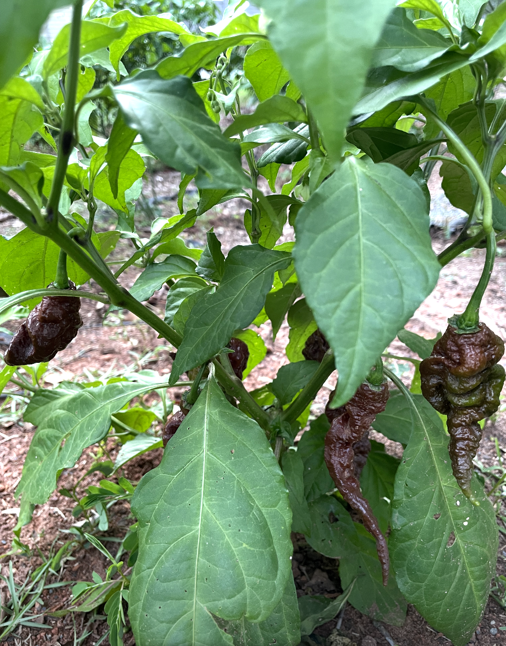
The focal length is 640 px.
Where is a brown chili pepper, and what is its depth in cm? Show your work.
Pixel: (344, 457)
Edge pixels: (357, 389), (385, 583)
Size in pixels = √((385 - 357)² + (583 - 389)²) = 196 px
Real size ≈ 8.6 cm
Depth = focal length · real size / size in pixels = 640 · 8.6 / 196 = 28.1 cm
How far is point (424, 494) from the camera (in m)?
0.28
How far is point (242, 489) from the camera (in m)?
0.26
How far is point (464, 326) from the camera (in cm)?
25.0
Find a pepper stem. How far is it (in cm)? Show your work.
Pixel: (478, 293)
Edge pixels: (464, 332), (492, 230)
Size in pixels = √((492 - 464)² + (332 - 230)²) = 106 px
Real size ≈ 4.1 cm
Depth = focal length · real size / size in pixels = 640 · 4.1 / 106 = 24.8 cm
